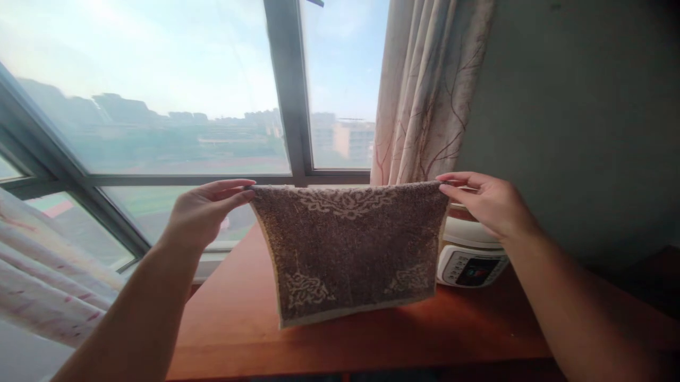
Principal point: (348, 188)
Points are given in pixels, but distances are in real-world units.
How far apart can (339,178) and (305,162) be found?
17.2 cm

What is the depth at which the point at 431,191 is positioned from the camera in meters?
0.265

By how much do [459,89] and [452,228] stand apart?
49.8 cm

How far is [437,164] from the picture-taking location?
584mm

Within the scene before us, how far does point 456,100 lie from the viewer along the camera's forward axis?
1.578ft

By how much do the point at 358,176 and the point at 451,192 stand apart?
541 millimetres

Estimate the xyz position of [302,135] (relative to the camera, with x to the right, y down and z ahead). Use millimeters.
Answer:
(-175, -266, 642)

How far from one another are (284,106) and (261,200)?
1.671 ft

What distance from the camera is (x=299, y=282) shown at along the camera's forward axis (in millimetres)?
329

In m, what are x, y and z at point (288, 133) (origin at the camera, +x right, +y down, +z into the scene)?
(-0.226, -0.271, 0.633)

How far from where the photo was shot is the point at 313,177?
0.775m

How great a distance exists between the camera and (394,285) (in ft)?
1.112

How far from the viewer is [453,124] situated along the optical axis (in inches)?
20.21

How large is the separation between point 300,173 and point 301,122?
10.39 inches

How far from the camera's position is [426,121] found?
22.95 inches

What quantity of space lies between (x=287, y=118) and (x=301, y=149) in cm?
14.6

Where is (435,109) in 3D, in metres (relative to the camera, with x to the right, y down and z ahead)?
(0.278, -0.334, 0.536)

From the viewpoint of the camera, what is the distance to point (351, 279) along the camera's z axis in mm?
338
